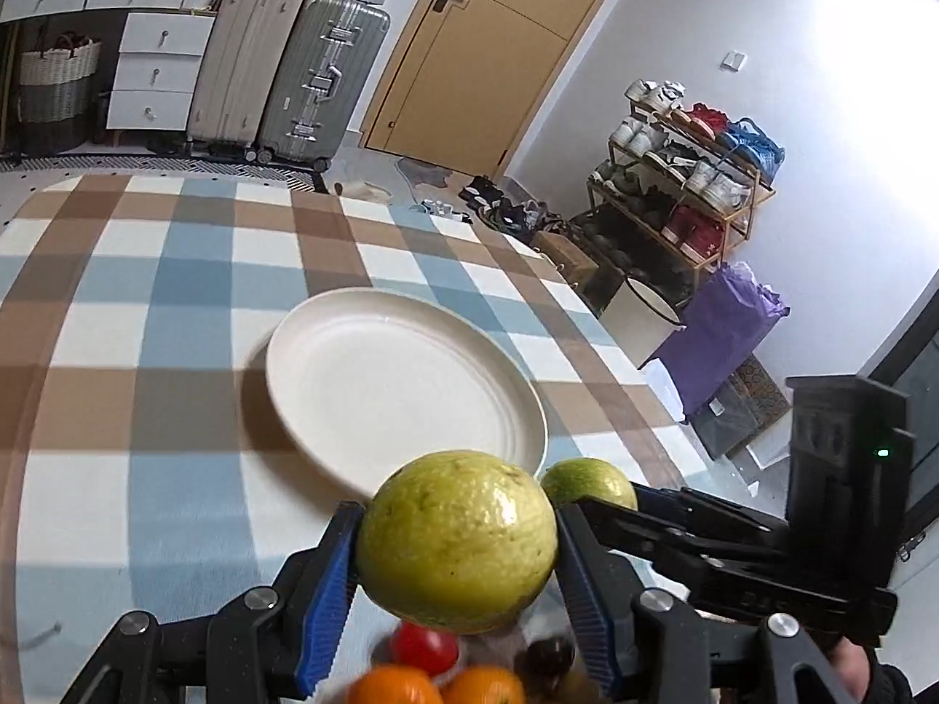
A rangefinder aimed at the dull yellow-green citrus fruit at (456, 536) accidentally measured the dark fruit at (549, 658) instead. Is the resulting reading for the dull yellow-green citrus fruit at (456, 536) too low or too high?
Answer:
too high
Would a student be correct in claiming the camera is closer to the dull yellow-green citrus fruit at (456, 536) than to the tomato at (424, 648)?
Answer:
yes
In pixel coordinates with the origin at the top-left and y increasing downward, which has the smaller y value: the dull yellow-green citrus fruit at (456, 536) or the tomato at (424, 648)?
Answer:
the dull yellow-green citrus fruit
